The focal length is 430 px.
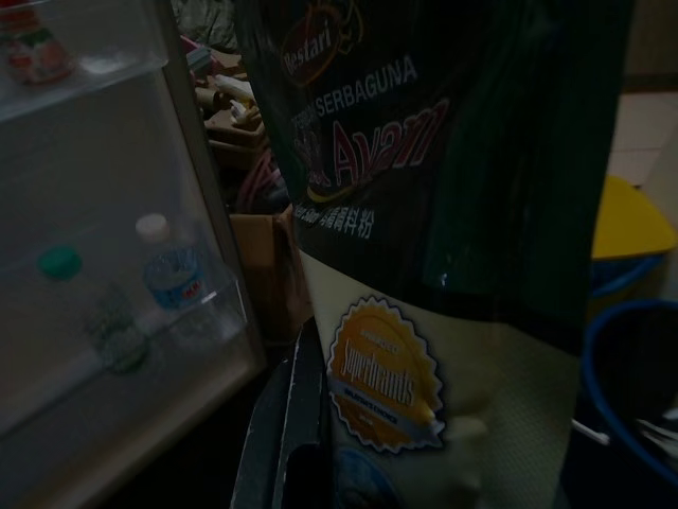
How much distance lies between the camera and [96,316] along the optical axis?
44.7 centimetres

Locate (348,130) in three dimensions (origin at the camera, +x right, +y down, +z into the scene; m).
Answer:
(0.001, -0.018, 0.064)

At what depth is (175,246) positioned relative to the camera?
1.560 feet

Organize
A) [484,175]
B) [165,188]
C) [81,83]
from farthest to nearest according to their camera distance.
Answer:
[165,188]
[81,83]
[484,175]

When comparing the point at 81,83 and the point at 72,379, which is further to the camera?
the point at 72,379

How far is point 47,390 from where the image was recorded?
0.464m

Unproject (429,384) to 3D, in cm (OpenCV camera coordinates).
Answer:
(1.3, 1.9, 6.0)

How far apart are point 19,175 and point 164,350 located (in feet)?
0.846

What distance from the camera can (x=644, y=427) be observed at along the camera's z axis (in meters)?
0.575

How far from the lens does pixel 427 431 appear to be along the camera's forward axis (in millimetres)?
61

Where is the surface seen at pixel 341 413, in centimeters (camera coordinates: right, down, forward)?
(0.0, 2.6, 6.9)

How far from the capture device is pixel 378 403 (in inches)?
2.51

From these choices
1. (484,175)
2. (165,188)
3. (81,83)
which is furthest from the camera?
(165,188)

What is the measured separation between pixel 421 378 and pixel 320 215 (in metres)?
0.029

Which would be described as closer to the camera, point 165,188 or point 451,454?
point 451,454

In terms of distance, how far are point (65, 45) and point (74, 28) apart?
0.047 ft

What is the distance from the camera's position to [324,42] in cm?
6.2

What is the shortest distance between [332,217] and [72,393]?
1.758 feet

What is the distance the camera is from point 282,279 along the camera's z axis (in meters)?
0.860

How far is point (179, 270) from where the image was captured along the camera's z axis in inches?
19.00

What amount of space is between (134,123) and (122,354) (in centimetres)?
25.0

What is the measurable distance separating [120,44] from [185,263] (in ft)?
0.765

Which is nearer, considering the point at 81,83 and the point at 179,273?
the point at 81,83
